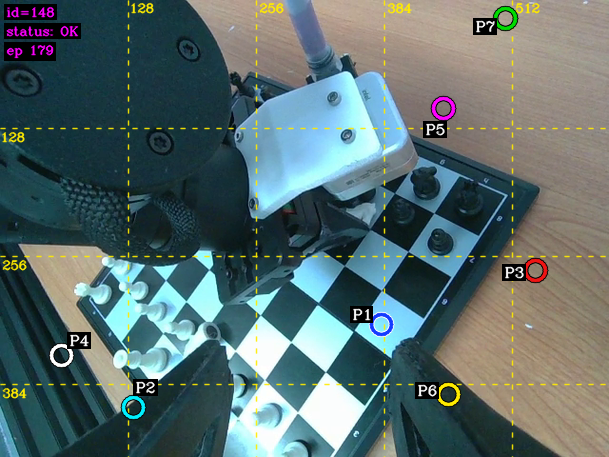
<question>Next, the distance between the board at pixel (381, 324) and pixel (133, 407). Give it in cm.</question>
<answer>20.0 cm.</answer>
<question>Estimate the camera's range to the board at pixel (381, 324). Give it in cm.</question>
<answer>24.0 cm.</answer>
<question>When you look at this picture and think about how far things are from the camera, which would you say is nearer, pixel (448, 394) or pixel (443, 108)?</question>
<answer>Pixel (448, 394).</answer>
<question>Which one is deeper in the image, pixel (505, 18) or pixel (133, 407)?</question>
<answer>Pixel (505, 18).</answer>
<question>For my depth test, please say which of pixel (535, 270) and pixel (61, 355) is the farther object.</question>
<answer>Pixel (61, 355).</answer>
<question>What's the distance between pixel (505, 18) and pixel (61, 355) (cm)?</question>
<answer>51.1 cm.</answer>
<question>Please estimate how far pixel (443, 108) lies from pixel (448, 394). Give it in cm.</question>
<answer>27.6 cm.</answer>
